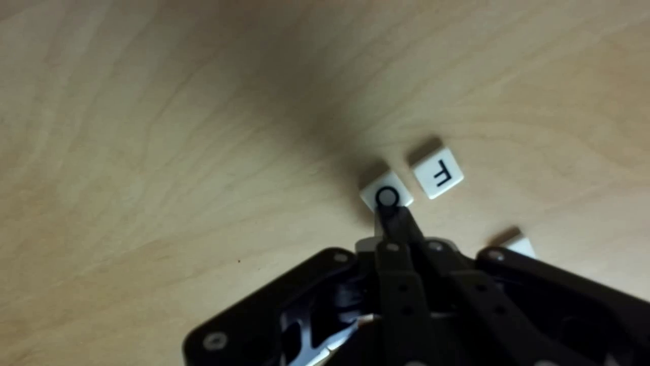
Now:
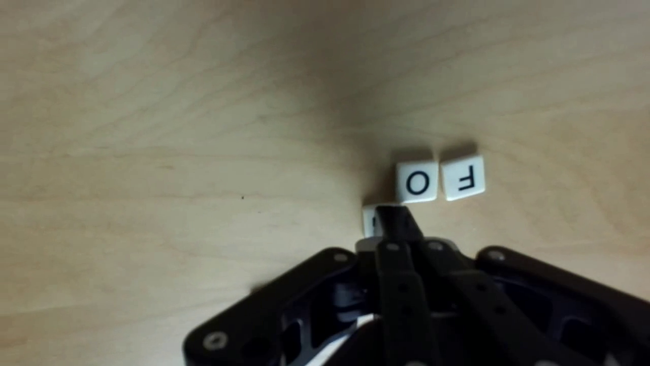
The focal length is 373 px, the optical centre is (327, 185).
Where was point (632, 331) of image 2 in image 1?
on the gripper
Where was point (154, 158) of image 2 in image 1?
[149, 254]
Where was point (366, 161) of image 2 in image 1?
[338, 190]
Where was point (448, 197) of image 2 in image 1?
[429, 196]
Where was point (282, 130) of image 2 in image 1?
[250, 191]
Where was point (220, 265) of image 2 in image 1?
hidden
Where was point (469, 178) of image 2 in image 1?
[443, 171]
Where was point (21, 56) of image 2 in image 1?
[10, 211]
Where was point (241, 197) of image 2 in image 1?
[238, 260]
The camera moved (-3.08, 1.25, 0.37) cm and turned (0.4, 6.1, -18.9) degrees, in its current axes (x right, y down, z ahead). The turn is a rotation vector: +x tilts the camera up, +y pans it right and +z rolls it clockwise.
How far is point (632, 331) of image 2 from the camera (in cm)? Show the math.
Same point in image 1: it moves with the camera, so can't triangulate
Estimated depth ≈ 8.9 cm
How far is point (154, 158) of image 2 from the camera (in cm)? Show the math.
Same point in image 1: (149, 254)
Lens distortion: small
With the camera's turn undone = (149, 254) rotated by (-0.4, -6.1, 18.9) degrees = (84, 189)
Shift in x = 84 − 154 = -70 px
Pixels from centre = 84 − 327 = -243 px
Depth = (focal length × move right − pixels from centre × move ahead) / shift = (373 × (-3.08) − (-243) × 0.37) / (-70) = (-1148.84 − (-89.91)) / (-70) = -1058.93 / (-70) = 15.1 cm
